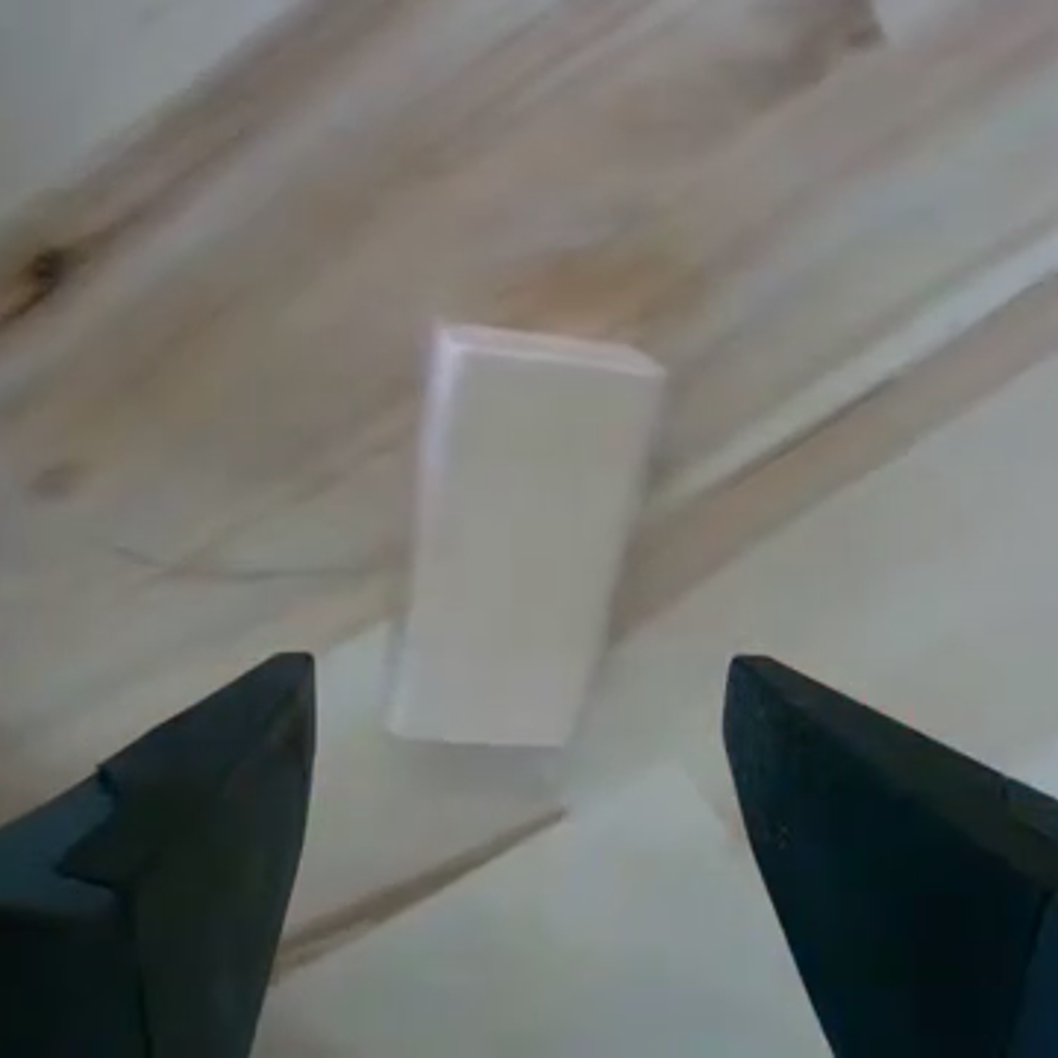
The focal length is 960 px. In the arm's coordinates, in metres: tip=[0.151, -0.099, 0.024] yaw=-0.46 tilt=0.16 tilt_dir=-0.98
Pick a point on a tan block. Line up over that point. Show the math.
Tan block: pixel (518, 536)
Where the gripper would land: (473, 536)
Gap right in the picture ≈ 0.007 m
Gap up in the picture ≈ -0.001 m
Picture right, in the arm's axes = (cos(yaw), sin(yaw)) = (cos(-0.46), sin(-0.46)) = (0.896, -0.444)
Picture up, in the arm's axes = (-sin(yaw), cos(yaw)) = (0.444, 0.896)
Move = gap right · picture right + gap up · picture up = 0.007 · (0.896, -0.444) + (-0.001) · (0.444, 0.896) = (0.006, -0.004) m
Goal = tip + move = (0.151, -0.099) + (0.006, -0.004) = (0.157, -0.103) m
Length of the move = √(0.006² + (-0.004)²) = 0.007 m
Lined up already (within 0.02 m)? 0.007 < 0.02, so yes
